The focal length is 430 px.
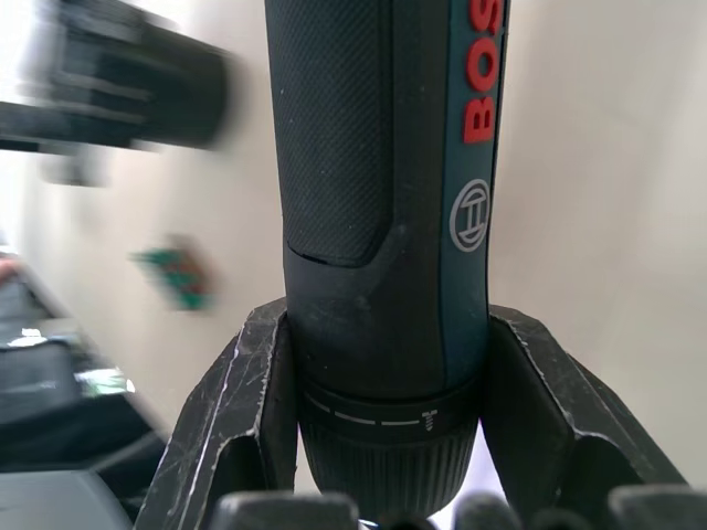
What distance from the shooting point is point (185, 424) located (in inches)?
2.36

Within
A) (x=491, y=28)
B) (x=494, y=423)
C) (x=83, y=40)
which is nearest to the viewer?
(x=491, y=28)

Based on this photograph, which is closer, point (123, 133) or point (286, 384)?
point (286, 384)

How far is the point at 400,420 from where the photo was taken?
0.07m

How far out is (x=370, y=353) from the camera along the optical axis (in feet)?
0.22

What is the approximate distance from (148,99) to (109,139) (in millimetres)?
22

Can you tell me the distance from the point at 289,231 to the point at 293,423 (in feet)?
0.11

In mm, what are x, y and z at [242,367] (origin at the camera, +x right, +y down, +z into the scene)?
(-18, 17, 67)

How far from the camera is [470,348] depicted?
7.3cm

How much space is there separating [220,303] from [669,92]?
17.6cm

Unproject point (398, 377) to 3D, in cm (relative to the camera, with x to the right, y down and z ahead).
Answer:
(0.6, 1.9, 6.9)

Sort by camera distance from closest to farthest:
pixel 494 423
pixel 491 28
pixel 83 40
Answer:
pixel 491 28
pixel 494 423
pixel 83 40

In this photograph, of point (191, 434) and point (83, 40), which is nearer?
point (191, 434)

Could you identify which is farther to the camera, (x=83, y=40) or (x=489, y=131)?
(x=83, y=40)

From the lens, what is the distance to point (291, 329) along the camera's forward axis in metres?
0.08

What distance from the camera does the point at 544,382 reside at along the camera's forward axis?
63 millimetres

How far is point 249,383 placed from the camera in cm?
6.3

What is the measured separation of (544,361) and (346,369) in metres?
0.03

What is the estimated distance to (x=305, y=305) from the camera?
71 mm

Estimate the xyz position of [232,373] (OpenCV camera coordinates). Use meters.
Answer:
(-0.019, 0.018, 0.066)

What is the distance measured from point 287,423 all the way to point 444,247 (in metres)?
0.04

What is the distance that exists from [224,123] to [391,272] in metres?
0.15

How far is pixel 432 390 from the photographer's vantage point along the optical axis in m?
0.07
